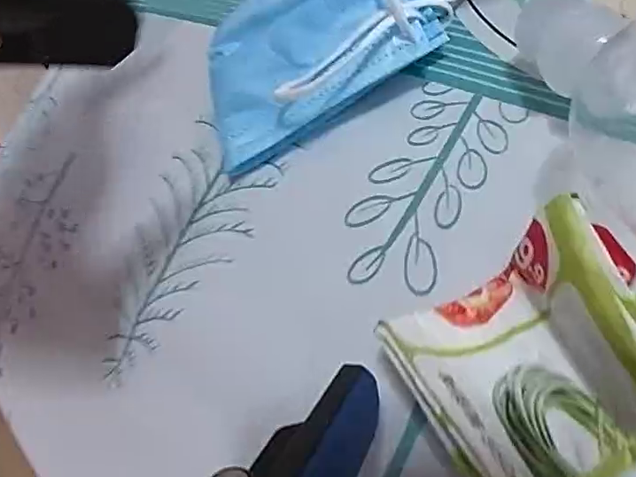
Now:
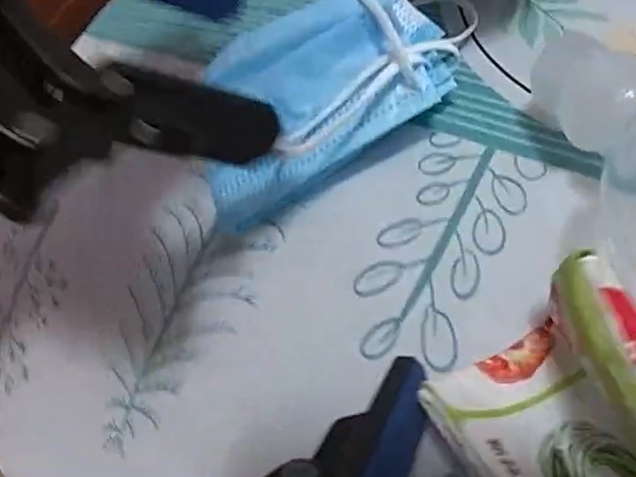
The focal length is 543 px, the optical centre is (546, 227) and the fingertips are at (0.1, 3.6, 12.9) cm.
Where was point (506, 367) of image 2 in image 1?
[463, 312]
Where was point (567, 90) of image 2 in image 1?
[546, 39]
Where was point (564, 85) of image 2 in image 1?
[543, 35]
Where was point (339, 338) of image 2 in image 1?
[328, 265]
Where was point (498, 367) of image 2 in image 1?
[456, 312]
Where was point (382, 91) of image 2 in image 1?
[378, 42]
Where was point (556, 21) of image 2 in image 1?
out of view
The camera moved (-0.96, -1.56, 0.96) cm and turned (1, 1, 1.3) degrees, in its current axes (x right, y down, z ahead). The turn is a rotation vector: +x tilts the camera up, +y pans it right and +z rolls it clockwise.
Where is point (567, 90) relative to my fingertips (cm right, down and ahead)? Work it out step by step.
Same point in image 1: (546, 39)
Lens distortion: too large to triangulate
Depth ~ 15.4 cm
Right of the camera = (x - centre x) * depth / focal length = (567 - 546) * 15.4 / 543 = 0.6 cm
Down from the camera = (y - centre y) * depth / focal length = (90 - 227) * 15.4 / 543 = -3.9 cm
Offset = (right, down, depth) - fingertips = (0.6, -3.9, 15.4) - (0.1, 3.6, 12.9) = (0.5, -7.5, 2.5) cm
Between the fingers? no
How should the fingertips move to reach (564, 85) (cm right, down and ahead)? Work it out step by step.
Same point in image 1: (543, 35)
Lens distortion: too large to triangulate
Depth ~ 15.5 cm
Right of the camera = (x - centre x) * depth / focal length = (564 - 546) * 15.5 / 543 = 0.5 cm
Down from the camera = (y - centre y) * depth / focal length = (85 - 227) * 15.5 / 543 = -4.1 cm
Offset = (right, down, depth) - fingertips = (0.5, -4.1, 15.5) - (0.1, 3.6, 12.9) = (0.4, -7.7, 2.6) cm
Between the fingers? no
